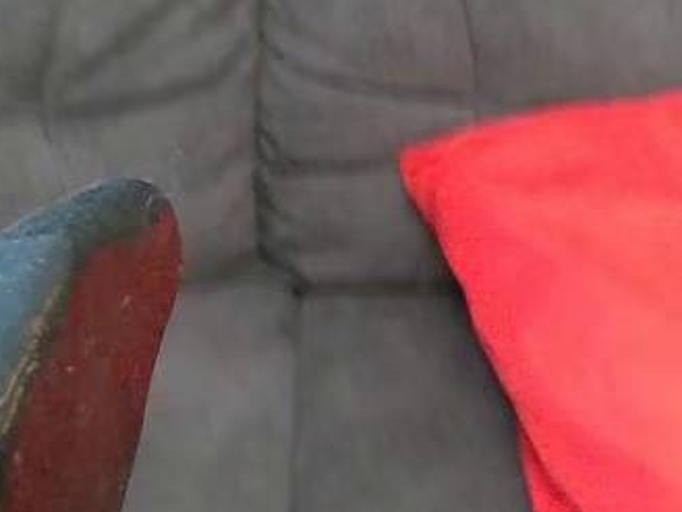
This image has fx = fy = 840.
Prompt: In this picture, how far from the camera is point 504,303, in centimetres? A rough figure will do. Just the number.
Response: 45

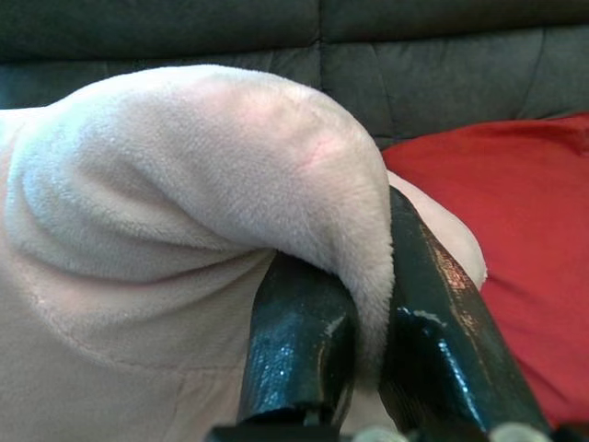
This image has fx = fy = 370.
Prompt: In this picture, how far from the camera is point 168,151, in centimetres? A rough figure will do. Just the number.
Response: 7

